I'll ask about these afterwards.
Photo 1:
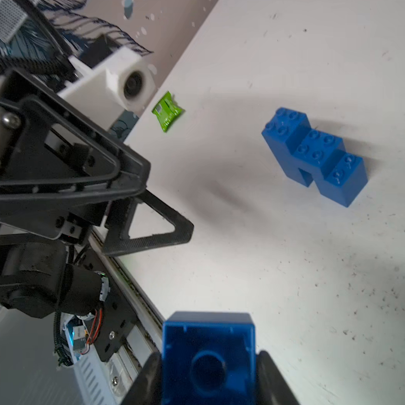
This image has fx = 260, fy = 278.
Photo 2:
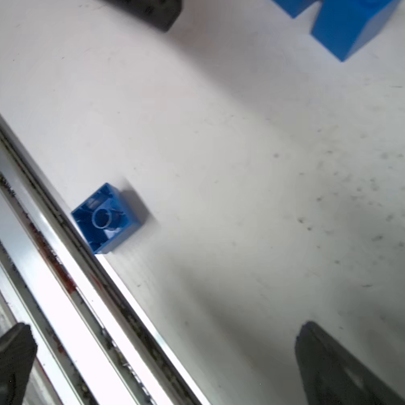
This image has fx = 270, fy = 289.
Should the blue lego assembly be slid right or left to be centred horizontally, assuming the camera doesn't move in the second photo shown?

Right

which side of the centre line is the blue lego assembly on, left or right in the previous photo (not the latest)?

Right

